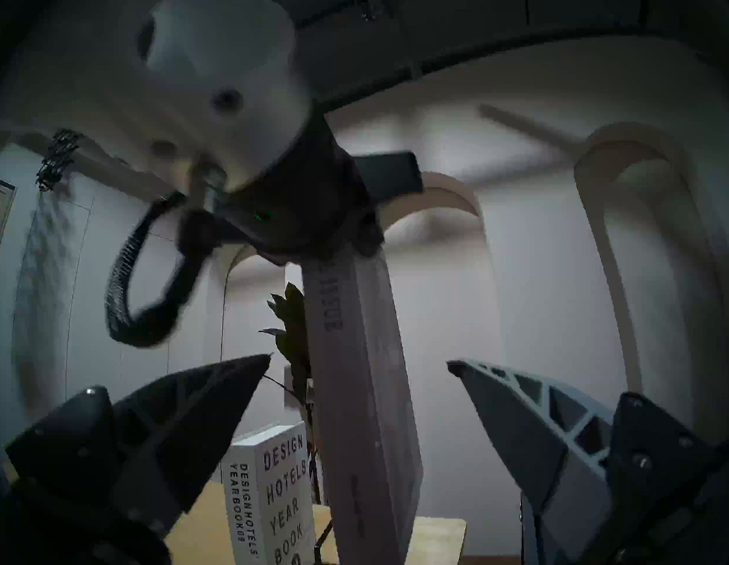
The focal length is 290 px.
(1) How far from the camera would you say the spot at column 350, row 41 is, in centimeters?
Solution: 305.2 cm.
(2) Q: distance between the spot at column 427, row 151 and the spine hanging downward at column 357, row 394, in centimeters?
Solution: 181.3 cm.
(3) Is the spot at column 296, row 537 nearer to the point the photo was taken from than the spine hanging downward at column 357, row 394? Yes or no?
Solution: No.
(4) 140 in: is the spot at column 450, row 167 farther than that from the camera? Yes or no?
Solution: No.
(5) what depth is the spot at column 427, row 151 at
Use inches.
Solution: 67.4 in.
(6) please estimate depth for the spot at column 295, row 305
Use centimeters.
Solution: 141.7 cm.
